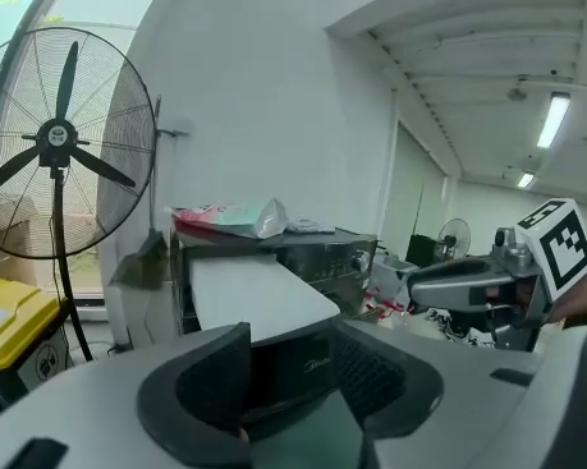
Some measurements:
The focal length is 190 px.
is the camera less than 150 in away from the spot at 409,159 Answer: Yes.
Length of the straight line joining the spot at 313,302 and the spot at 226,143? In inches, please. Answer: Estimated: 37.9 in.
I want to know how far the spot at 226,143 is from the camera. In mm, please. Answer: I'd estimate 940 mm.
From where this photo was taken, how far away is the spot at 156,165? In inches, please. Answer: The depth is 29.8 in.
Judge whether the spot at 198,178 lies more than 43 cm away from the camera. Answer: Yes.
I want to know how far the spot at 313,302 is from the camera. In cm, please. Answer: It's about 28.0 cm away.
